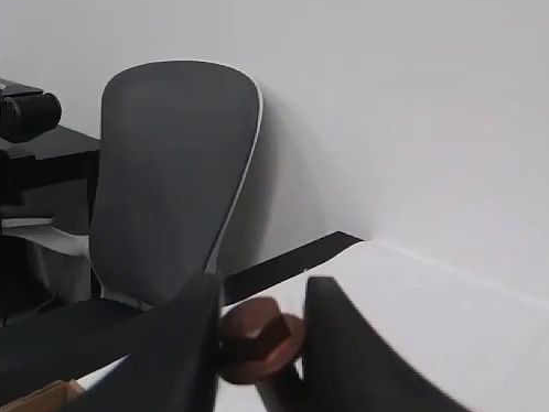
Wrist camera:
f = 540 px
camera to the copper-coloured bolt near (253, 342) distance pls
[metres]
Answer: 0.10 metres.
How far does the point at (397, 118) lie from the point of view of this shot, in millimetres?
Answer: 819 millimetres.
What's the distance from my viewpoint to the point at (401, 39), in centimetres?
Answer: 78 centimetres.
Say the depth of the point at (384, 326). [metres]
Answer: 0.66 metres.
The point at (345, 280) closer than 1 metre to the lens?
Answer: Yes.
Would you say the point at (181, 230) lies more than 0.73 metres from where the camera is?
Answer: Yes.
